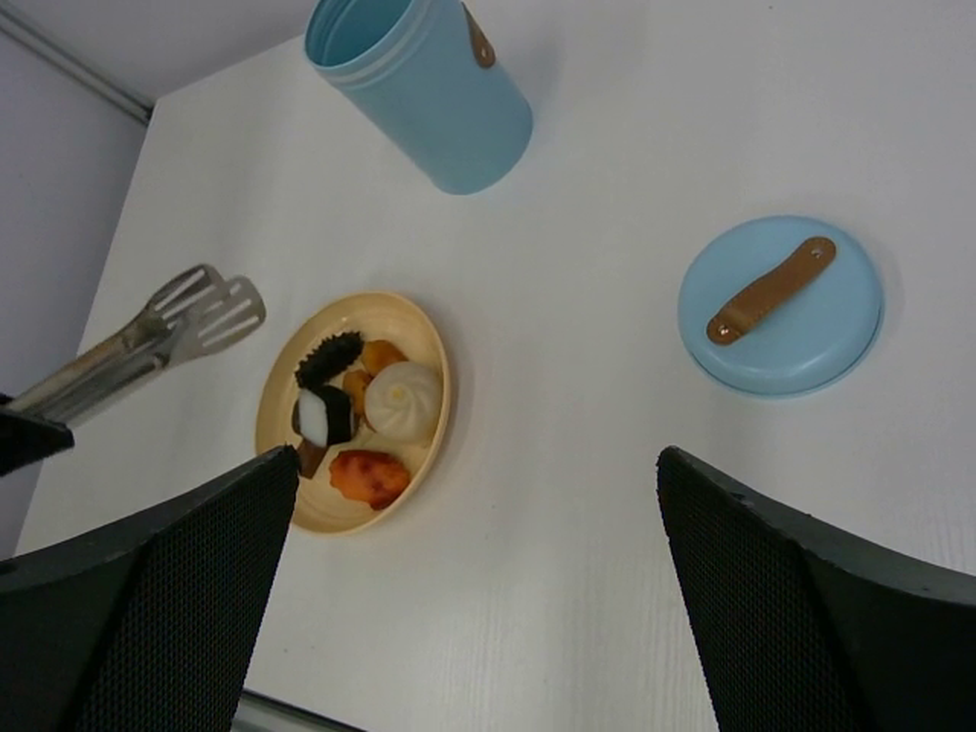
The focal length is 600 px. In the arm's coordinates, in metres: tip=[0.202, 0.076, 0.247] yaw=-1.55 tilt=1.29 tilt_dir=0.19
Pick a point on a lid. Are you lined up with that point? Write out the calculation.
Lid: pixel (778, 305)
Where the gripper would land if it went straight down: (681, 536)
Gap right in the picture ≈ 0.071 m
Gap up in the picture ≈ 0.116 m
Picture right, in the arm's axes = (cos(yaw), sin(yaw)) = (cos(-1.55), sin(-1.55)) = (0.021, -1.000)
Picture up, in the arm's axes = (-sin(yaw), cos(yaw)) = (1.000, 0.021)
Move = gap right × picture right + gap up × picture up = 0.071 × (0.021, -1.000) + 0.116 × (1.000, 0.021) = (0.117, -0.069) m
Target = tip + move = (0.202, 0.076) + (0.117, -0.069) = (0.319, 0.007) m
Length of the move = √(0.117² + (-0.069)²) = 0.136 m
Lined up (within 0.02 m)? 0.136 ≥ 0.02, so no
